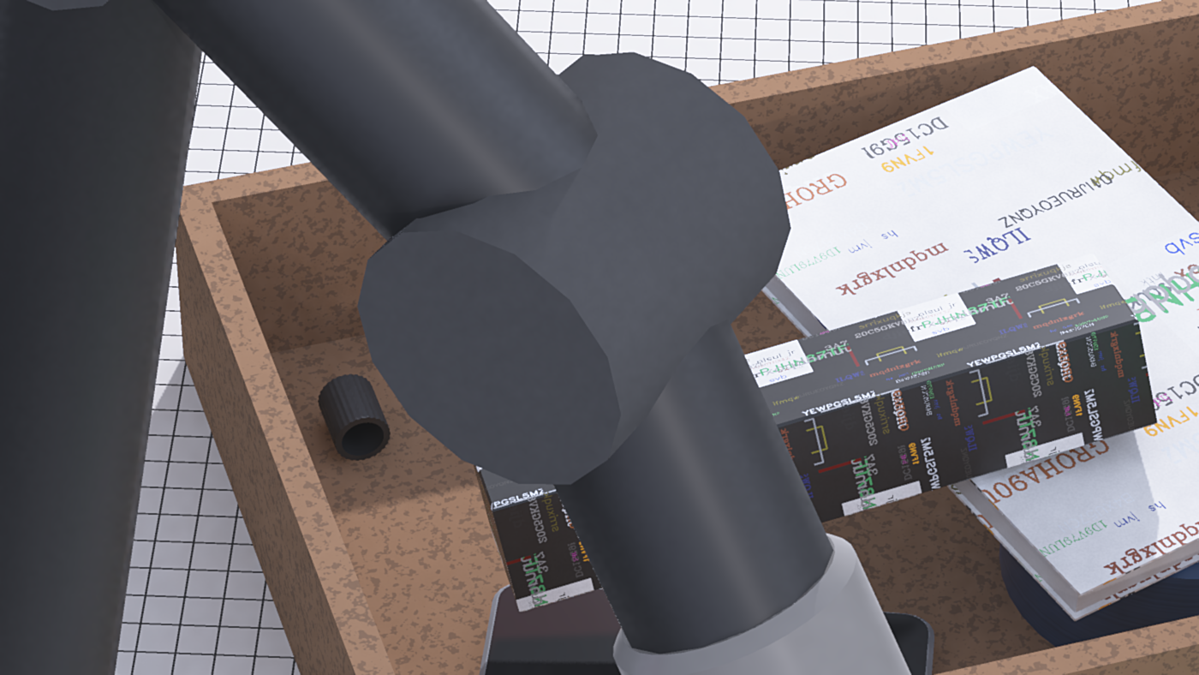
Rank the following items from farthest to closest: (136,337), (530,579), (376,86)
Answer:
(530,579) → (136,337) → (376,86)

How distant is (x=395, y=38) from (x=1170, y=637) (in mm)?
628

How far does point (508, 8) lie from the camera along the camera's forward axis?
1.71 metres

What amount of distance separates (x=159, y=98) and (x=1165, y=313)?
2.333 ft

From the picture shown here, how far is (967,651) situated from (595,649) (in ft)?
0.40

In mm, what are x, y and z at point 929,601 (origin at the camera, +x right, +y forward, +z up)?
(108, 1468, -86)

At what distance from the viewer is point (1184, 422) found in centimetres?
143.9

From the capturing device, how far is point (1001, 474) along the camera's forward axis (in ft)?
4.65

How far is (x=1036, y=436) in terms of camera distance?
1.41 metres

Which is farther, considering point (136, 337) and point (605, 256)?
point (136, 337)

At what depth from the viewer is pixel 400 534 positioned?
58.67 inches

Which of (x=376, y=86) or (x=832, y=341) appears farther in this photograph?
(x=832, y=341)

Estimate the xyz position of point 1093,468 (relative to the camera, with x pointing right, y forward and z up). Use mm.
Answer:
(156, 1421, -42)

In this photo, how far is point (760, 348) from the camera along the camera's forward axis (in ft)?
5.12

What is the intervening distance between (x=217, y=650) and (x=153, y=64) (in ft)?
2.18

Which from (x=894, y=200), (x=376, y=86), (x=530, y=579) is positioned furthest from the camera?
(x=894, y=200)

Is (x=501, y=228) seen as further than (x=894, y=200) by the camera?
No

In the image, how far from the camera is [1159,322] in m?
1.47

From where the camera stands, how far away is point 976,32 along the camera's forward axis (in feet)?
5.58

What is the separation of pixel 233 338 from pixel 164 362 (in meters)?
0.11

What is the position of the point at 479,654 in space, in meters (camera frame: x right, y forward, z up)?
(-0.039, 1.448, -0.102)

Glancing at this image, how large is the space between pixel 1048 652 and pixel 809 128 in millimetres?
280

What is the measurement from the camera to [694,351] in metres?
0.81
